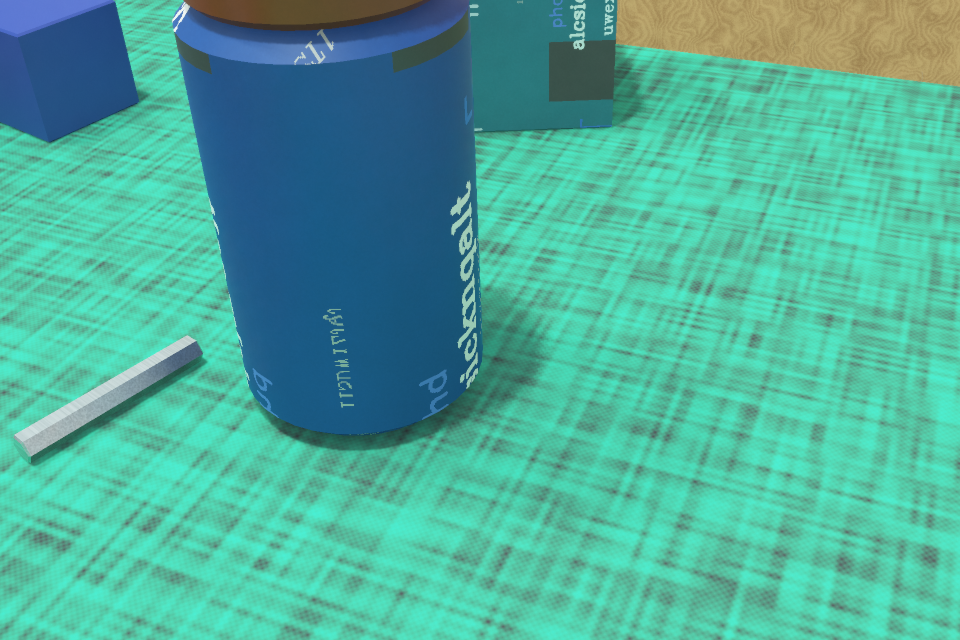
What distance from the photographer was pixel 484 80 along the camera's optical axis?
393 mm

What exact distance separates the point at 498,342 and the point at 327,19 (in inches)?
4.76

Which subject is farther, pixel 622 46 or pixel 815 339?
pixel 622 46

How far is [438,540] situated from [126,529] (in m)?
0.073

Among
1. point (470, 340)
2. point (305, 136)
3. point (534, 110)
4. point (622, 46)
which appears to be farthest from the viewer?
point (622, 46)

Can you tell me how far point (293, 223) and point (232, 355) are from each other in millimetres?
84

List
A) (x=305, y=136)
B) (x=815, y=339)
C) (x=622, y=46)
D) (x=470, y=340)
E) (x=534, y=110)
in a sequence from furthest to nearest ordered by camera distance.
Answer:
(x=622, y=46), (x=534, y=110), (x=815, y=339), (x=470, y=340), (x=305, y=136)

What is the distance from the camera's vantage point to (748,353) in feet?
0.956

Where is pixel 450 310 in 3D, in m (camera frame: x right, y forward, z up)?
(-0.007, 0.254, 0.002)

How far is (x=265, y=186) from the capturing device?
0.731 ft

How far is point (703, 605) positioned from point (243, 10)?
15.2 cm

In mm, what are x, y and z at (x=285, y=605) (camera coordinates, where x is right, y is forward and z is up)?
(-42, 227, -61)

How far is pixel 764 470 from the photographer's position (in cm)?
25.5

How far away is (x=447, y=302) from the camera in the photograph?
252mm

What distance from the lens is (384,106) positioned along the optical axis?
0.700 feet

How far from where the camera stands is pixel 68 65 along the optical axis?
0.405 meters

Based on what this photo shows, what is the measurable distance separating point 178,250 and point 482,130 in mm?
126

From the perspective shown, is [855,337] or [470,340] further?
[855,337]

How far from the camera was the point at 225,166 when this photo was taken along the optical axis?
226mm

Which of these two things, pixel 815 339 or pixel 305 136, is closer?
pixel 305 136

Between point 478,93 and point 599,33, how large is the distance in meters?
0.049

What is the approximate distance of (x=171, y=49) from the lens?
48.5cm

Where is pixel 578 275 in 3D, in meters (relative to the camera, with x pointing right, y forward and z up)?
(0.030, 0.325, 0.014)
